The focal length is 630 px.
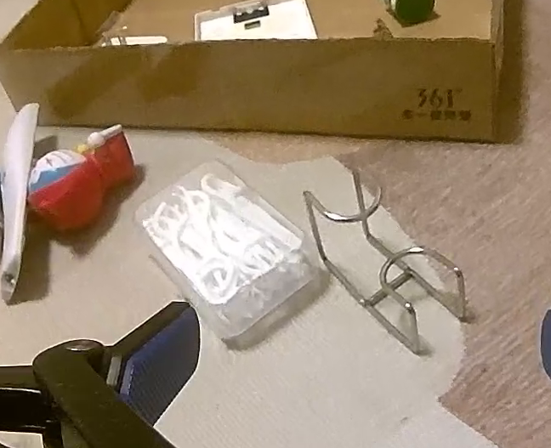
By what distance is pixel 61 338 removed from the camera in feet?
1.006

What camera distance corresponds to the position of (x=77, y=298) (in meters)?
0.323

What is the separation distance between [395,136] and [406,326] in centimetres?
12.2

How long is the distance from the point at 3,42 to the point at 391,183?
0.955ft

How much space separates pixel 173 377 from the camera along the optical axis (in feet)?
0.377

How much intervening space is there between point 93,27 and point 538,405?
0.445m

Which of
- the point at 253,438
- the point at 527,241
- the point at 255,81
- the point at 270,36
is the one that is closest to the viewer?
the point at 253,438

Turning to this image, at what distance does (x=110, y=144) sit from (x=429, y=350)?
8.22 inches

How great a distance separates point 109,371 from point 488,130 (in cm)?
27.9

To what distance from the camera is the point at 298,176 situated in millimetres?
348

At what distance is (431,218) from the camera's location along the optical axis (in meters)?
0.306

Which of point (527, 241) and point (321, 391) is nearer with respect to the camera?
point (321, 391)

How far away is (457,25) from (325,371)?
10.61 inches

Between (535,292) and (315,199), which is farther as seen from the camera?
(315,199)

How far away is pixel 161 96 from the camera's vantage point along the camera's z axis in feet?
1.240

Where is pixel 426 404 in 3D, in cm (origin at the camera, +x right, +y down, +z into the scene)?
(5.8, 7.3, 24.2)

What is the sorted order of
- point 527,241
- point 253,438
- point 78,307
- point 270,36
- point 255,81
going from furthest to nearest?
point 270,36 > point 255,81 > point 78,307 > point 527,241 > point 253,438

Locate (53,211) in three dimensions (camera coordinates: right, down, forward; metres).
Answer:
(-0.120, -0.005, 0.328)

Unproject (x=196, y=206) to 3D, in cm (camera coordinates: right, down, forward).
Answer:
(-3.8, -0.8, 30.9)

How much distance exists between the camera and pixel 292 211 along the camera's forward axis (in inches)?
13.05

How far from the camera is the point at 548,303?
257 millimetres

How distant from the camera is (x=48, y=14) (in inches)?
17.76

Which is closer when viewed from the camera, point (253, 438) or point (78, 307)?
point (253, 438)
